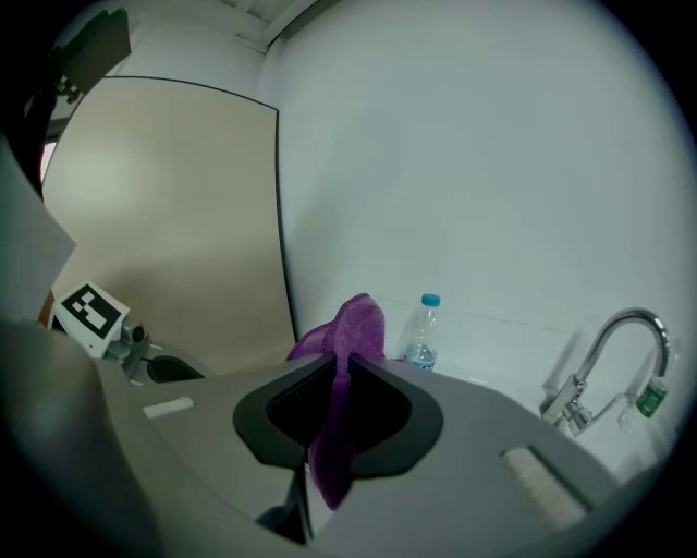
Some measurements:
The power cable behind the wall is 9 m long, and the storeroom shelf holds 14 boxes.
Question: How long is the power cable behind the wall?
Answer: The power cable behind the wall is 9 m long.

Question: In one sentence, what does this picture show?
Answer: It shows a wide-angle view from a gripper holding a purple cloth near a faucet and a plastic bottle.

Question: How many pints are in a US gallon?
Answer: Eight pints

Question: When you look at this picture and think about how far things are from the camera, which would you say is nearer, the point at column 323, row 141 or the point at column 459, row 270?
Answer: The point at column 459, row 270

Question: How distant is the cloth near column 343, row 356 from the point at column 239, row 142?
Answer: Approximately 33 inches

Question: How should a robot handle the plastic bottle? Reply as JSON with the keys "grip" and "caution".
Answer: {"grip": "Hold it gently around the body and keep it upright", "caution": "Do not squeeze hard, since thin plastic can crumple"}

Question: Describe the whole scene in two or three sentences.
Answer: A grey gripper with dark jaws is holding a purple cloth in front of a white wall. Behind it is a clear plastic bottle with a blue cap, and a curved chrome faucet stands on the right. On the left are a large beige panel with a dark edge and a black-and-white square marker.

